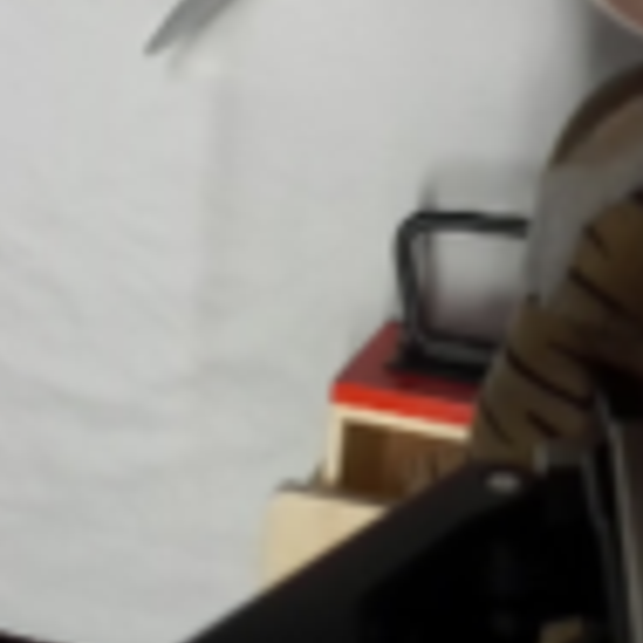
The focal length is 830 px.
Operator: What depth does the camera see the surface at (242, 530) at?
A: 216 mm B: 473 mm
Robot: B
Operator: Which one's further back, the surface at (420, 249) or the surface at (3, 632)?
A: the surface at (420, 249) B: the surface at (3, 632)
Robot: B
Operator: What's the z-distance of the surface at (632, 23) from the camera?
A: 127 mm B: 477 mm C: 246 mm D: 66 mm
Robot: C
